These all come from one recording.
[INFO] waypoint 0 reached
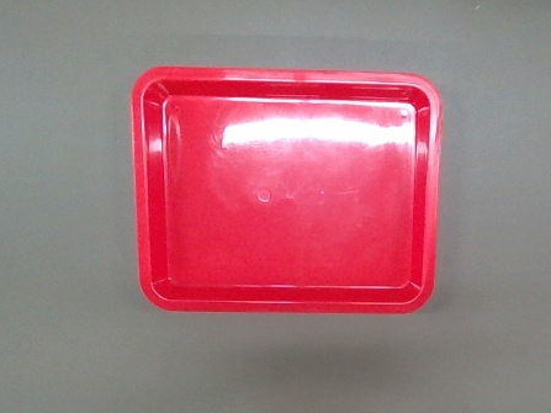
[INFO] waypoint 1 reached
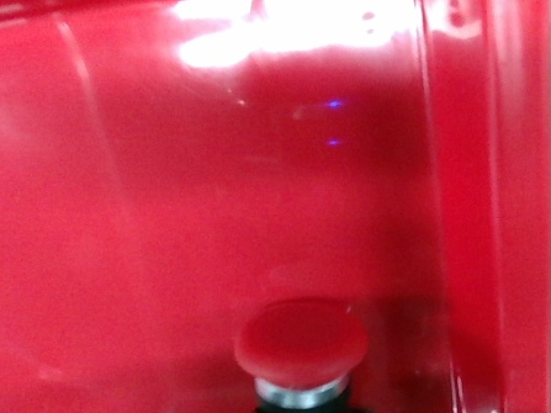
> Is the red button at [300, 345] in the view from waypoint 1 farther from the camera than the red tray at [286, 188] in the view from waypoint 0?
no
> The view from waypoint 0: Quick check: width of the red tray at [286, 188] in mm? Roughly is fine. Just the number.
329
